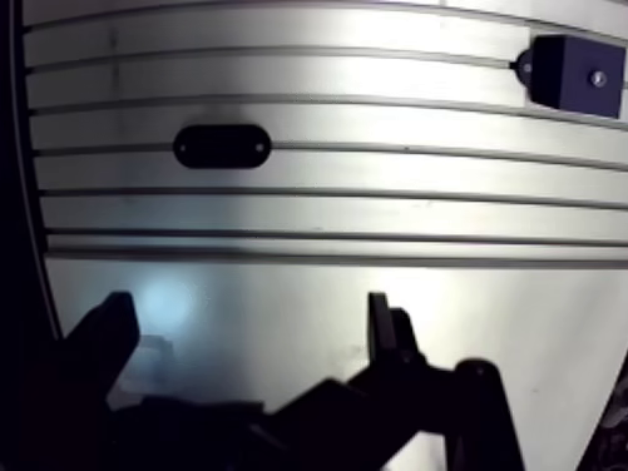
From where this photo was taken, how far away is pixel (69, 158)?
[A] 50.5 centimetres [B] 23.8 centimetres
A

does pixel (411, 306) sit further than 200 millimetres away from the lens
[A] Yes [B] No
A

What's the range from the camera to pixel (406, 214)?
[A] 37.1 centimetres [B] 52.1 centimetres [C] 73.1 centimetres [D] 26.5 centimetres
B

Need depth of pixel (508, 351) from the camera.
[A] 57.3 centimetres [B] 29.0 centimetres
A

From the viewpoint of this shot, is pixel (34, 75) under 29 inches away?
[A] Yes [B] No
A

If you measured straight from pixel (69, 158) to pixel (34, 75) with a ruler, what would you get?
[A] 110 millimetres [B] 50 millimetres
A

